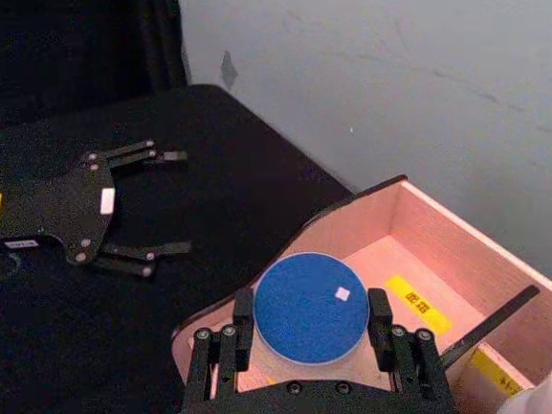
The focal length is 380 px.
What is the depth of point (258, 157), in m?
0.549
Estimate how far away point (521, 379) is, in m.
0.175
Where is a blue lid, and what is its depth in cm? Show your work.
Location: (311, 299)
Edge pixels: (310, 253), (310, 363)
Span in pixels = 363 - 253 = 110 px
True span: about 4.3 cm
Depth = focal length * true span / span in pixels = 380 * 4.3 / 110 = 14.9 cm
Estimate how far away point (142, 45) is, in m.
0.804
